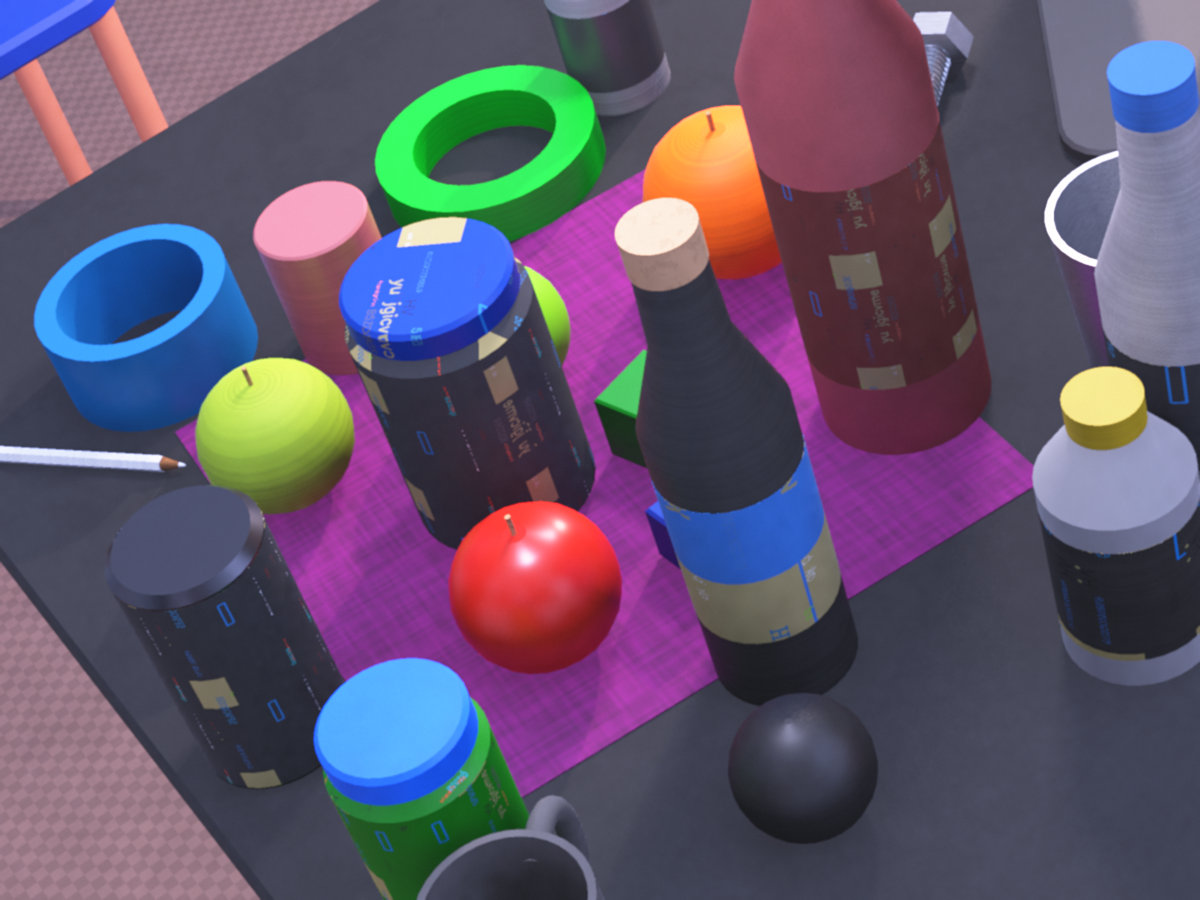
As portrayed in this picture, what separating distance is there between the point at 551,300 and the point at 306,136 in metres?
0.278

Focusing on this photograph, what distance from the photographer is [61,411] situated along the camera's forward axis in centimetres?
130.3

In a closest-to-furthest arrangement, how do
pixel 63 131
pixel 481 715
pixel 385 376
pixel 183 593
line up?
pixel 481 715 → pixel 183 593 → pixel 385 376 → pixel 63 131

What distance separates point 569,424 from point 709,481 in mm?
179

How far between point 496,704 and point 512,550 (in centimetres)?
7.4

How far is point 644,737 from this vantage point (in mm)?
1062

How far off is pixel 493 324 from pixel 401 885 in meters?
0.243

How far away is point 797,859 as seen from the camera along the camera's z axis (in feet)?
3.285

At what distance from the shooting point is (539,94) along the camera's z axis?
1349 mm

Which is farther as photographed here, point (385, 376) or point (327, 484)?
point (327, 484)

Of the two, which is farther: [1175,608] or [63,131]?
[63,131]

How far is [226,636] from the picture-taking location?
102.5 cm

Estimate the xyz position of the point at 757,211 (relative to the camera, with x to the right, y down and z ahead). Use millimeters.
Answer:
(72, -108, 1194)

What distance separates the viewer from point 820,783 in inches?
38.07

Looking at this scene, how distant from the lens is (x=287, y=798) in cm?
108.7

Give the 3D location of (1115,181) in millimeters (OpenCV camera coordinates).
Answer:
(212, -110, 1081)

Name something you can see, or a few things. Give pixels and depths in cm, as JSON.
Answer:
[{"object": "jar", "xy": [413, 771], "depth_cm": 91.2}, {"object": "bottle", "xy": [732, 473], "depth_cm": 96.2}]

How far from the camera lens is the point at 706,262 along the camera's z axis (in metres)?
0.924
